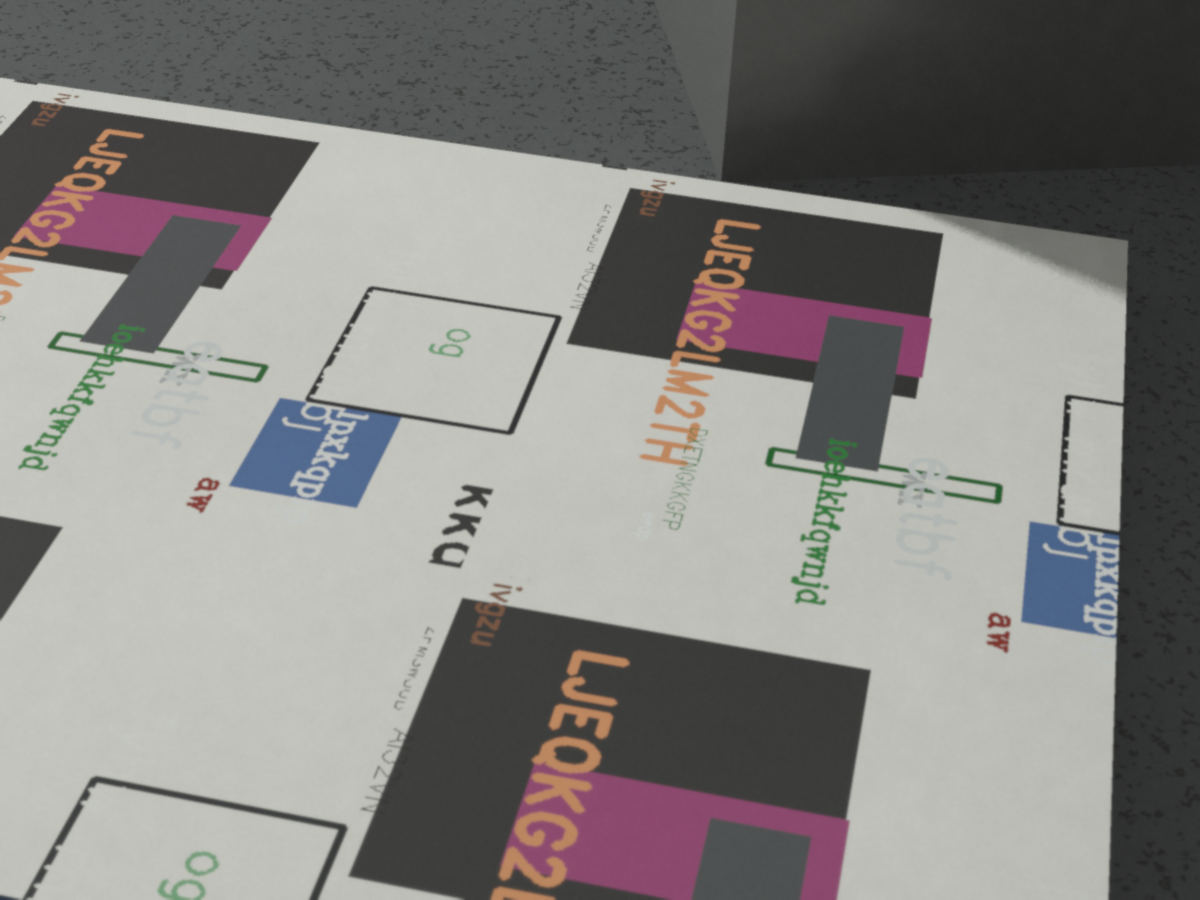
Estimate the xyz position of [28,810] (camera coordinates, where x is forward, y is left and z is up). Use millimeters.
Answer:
(232, 63, -40)

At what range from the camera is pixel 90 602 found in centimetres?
26.0

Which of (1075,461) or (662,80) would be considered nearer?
(1075,461)

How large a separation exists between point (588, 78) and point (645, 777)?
0.190 m

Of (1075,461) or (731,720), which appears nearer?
(731,720)

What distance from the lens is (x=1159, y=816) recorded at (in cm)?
25.2

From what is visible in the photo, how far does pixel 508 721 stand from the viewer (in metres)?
0.246

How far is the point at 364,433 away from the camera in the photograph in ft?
0.950

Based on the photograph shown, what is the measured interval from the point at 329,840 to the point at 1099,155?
0.211 metres

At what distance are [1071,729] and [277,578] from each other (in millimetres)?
100

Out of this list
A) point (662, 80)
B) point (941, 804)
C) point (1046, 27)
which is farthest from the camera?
point (662, 80)

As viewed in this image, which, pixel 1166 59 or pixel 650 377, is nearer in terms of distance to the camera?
pixel 650 377

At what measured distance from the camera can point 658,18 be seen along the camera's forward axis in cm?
41.8

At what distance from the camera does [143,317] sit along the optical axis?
1.016ft

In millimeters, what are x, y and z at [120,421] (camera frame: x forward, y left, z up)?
(289, 66, 4)

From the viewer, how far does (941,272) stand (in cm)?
32.9

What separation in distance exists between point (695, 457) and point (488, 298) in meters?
0.048

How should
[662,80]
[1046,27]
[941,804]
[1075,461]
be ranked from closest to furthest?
[941,804] → [1075,461] → [1046,27] → [662,80]

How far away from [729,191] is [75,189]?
10.6cm

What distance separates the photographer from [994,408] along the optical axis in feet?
0.985

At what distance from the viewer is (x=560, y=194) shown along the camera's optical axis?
1.124 feet

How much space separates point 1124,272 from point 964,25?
0.055 m

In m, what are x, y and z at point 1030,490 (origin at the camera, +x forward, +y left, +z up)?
(0.285, -0.059, -0.006)
